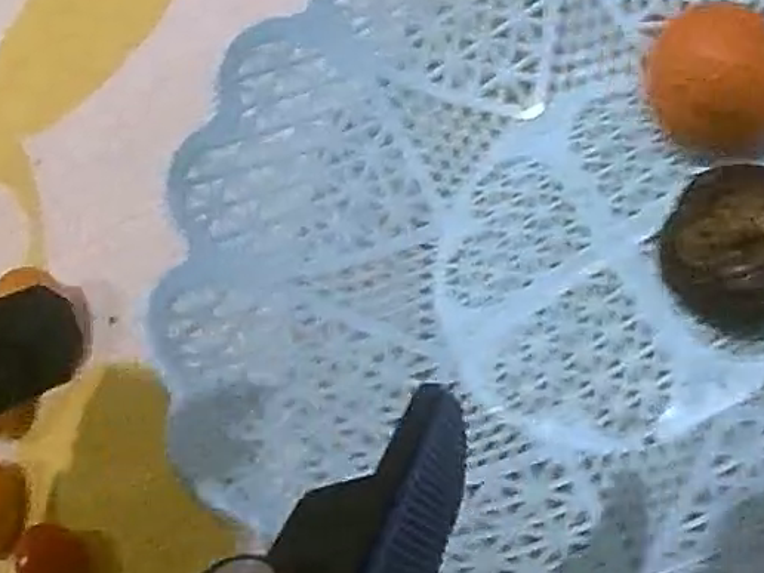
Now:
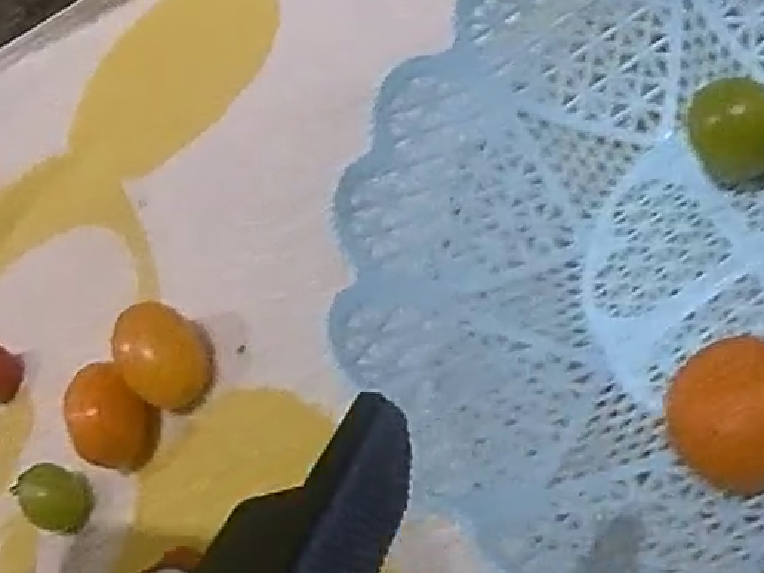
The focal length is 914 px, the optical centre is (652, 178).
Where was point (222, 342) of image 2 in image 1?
[96, 312]
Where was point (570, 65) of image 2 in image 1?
[437, 29]
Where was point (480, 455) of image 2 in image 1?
[298, 458]
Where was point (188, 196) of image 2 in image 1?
[79, 154]
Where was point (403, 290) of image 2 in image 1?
[237, 273]
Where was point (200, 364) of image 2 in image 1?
[73, 334]
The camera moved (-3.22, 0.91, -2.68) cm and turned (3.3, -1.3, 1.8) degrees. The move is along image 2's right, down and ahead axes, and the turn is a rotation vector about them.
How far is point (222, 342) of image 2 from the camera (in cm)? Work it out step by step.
In image 1: (96, 312)
Lens distortion: too large to triangulate
Estimated depth ~ 31.6 cm
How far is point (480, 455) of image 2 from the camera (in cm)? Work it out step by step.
In image 1: (298, 458)
Lens distortion: too large to triangulate
Estimated depth ~ 21.5 cm
